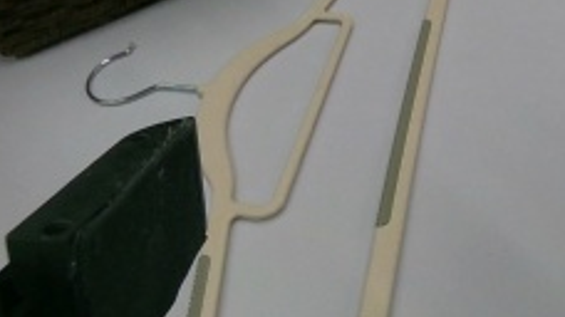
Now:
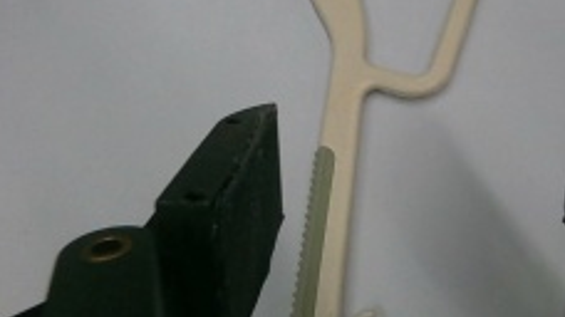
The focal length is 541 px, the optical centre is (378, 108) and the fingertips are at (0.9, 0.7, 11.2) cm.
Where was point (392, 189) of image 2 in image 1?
[247, 276]
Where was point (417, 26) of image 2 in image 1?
[267, 175]
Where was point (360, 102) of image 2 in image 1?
[228, 226]
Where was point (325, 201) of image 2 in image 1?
[202, 288]
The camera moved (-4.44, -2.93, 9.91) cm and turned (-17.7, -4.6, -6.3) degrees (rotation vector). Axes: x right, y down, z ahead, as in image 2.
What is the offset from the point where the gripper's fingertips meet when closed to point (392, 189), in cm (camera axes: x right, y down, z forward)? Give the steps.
In image 1: (247, 276)
Lens distortion: small
With the camera's turn undone = (247, 276) rotated by (17.7, 4.6, 6.3) degrees = (289, 91)
Parallax in x = 289 - 392 = -103 px
Pixels from centre = 289 - 378 = -89 px
Depth = (focal length × move right - pixels from centre × move ahead) / parallax = (541 × (-4.44) - (-89) × 9.91) / (-103) = (-2402.04 - (-881.99)) / (-103) = -1520.05 / (-103) = 14.8 cm
Right of the camera = (x - centre x) × depth / focal length = (392 - 378) × 14.8 / 541 = 0.4 cm
Down from the camera = (y - centre y) × depth / focal length = (189 - 108) × 14.8 / 541 = 2.2 cm
Offset = (right, down, depth) - fingertips = (0.4, 2.2, 14.8) - (0.9, 0.7, 11.2) = (-0.5, 1.5, 3.6) cm
Between the fingers? no
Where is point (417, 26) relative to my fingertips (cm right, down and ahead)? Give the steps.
In image 1: (267, 175)
Lens distortion: small
With the camera's turn undone = (267, 175) rotated by (17.7, 4.6, 6.3) degrees = (313, -3)
Parallax in x = 313 - 417 = -104 px
Pixels from centre = 313 - 378 = -65 px
Depth = (focal length × move right - pixels from centre × move ahead) / parallax = (541 × (-4.44) - (-65) × 9.91) / (-104) = (-2402.04 - (-644.15)) / (-104) = -1757.89 / (-104) = 16.9 cm
Right of the camera = (x - centre x) × depth / focal length = (417 - 378) × 16.9 / 541 = 1.2 cm
Down from the camera = (y - centre y) × depth / focal length = (26 - 108) × 16.9 / 541 = -2.6 cm
Offset = (right, down, depth) - fingertips = (1.2, -2.6, 16.9) - (0.9, 0.7, 11.2) = (0.3, -3.3, 5.7) cm
Between the fingers? no
